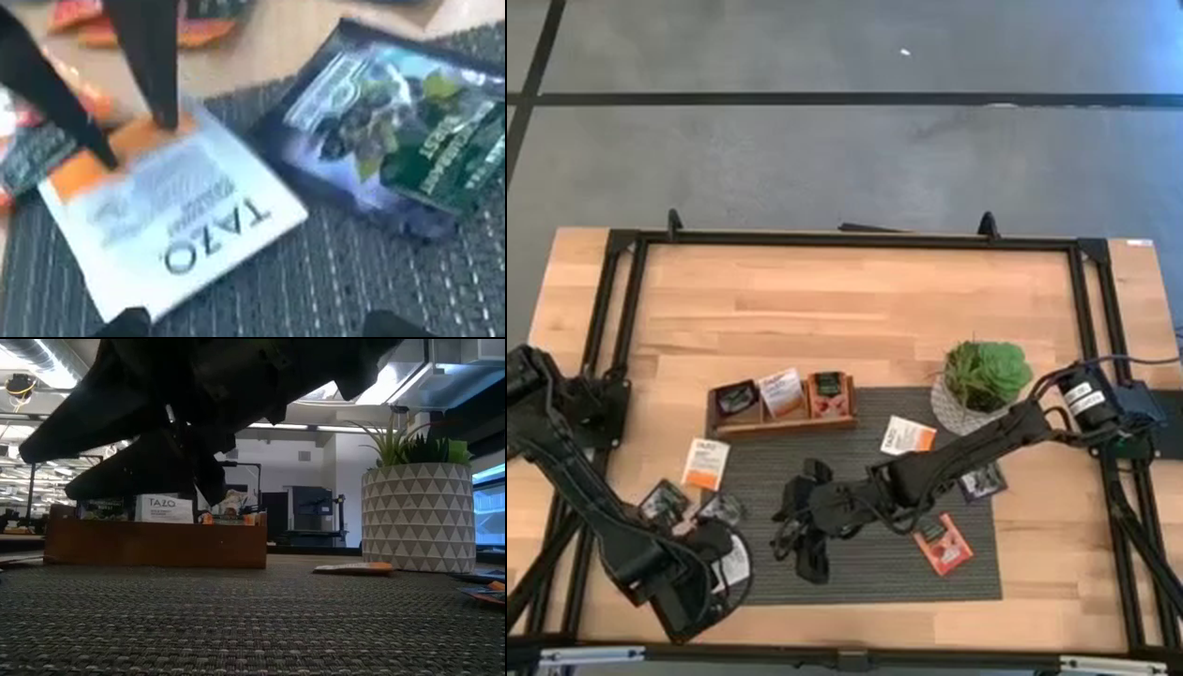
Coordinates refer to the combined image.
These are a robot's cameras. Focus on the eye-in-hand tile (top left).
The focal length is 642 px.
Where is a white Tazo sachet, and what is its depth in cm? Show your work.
Pixel: (175, 224)
Edges: (76, 261), (267, 166)
Apparent span = √((267 - 76)² + (261 - 166)²) = 213 px
Physical span ≈ 7.1 cm
Depth = focal length · physical span / apparent span = 642 · 7.1 / 213 = 21.4 cm
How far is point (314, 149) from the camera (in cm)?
20.7
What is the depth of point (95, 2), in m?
0.280
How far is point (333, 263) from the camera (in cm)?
18.5
